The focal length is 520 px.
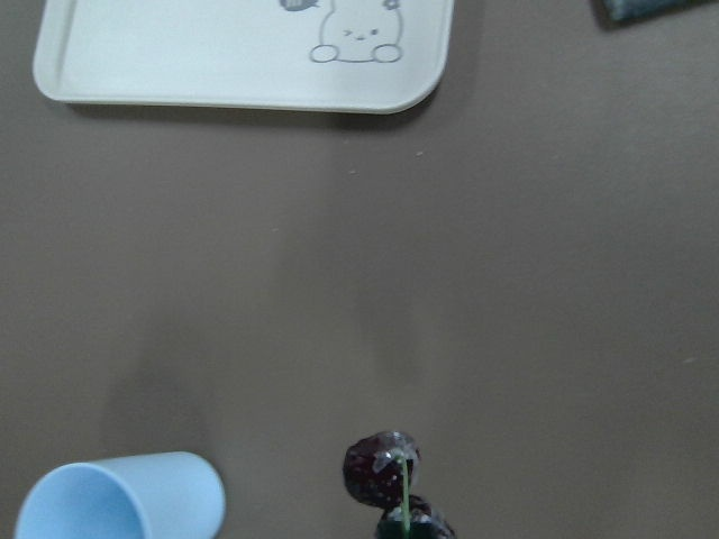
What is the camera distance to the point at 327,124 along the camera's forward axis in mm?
324

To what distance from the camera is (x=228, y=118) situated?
345mm

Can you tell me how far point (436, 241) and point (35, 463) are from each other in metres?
0.308

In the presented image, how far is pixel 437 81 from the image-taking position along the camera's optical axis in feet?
0.985

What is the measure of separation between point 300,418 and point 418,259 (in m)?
0.115

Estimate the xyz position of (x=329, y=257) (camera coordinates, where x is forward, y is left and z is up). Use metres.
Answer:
(0.312, 0.019, 0.006)

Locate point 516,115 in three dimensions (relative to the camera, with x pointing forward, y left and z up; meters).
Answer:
(0.292, -0.087, 0.086)

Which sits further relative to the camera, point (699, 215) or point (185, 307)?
point (185, 307)

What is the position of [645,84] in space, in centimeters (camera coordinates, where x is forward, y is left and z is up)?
(27.5, -15.1, 9.7)

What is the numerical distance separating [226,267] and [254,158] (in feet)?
0.238

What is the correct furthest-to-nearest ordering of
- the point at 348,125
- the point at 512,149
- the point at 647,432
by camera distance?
the point at 348,125
the point at 512,149
the point at 647,432

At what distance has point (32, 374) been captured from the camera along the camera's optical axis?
0.362 meters

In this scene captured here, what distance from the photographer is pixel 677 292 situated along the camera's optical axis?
0.847 ft

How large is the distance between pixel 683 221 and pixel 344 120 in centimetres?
19.5

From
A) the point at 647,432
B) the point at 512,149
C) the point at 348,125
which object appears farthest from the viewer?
the point at 348,125

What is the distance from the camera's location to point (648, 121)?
0.893 feet

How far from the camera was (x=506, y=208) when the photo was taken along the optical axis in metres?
0.287

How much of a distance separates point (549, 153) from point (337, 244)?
0.426 feet

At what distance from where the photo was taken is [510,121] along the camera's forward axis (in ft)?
0.959

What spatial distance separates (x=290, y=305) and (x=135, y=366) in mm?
115

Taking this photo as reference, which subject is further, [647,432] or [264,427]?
[264,427]

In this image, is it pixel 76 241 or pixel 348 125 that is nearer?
pixel 348 125

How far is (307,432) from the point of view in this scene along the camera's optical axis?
0.301m
